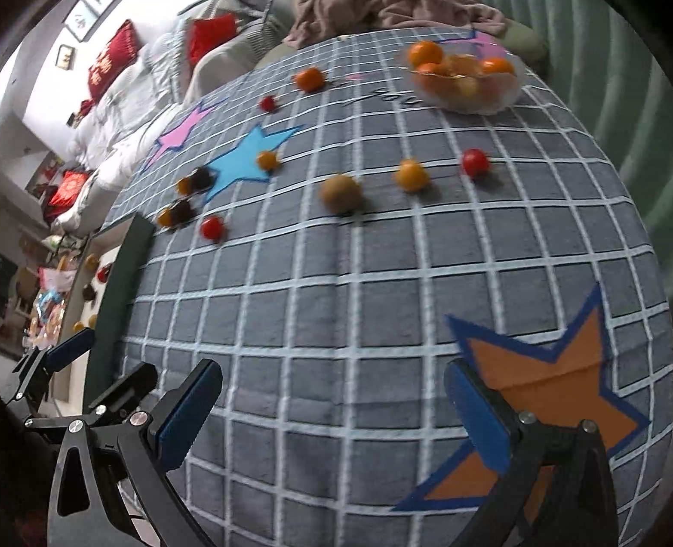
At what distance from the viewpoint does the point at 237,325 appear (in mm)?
168

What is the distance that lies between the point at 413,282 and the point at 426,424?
0.08 meters

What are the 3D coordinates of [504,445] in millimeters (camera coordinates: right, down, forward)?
(49, 48, 52)

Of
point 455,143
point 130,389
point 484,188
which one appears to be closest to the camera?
point 130,389

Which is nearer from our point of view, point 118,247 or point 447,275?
point 447,275

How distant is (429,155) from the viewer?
17.9 centimetres

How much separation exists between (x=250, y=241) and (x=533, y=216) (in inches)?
8.05

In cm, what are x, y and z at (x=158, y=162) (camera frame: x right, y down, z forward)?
(-33.5, -21.7, 38.9)

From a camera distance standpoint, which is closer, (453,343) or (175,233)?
(453,343)

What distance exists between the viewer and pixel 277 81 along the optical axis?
35.7 centimetres

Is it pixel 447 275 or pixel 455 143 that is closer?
pixel 447 275

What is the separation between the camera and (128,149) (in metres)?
1.05

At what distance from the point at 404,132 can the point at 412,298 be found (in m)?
0.15

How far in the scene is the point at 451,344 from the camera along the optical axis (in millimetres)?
122

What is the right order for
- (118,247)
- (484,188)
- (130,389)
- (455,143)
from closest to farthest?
(130,389)
(484,188)
(455,143)
(118,247)

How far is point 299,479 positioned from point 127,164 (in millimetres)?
1669

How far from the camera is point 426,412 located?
0.11m

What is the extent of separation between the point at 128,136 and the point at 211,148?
5.899 ft

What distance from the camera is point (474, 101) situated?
165 millimetres

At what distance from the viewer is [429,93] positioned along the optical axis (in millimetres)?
182

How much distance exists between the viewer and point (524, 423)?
0.184ft

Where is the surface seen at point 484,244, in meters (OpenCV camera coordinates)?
(0.086, -0.018, 0.137)

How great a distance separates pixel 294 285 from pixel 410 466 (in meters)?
0.12
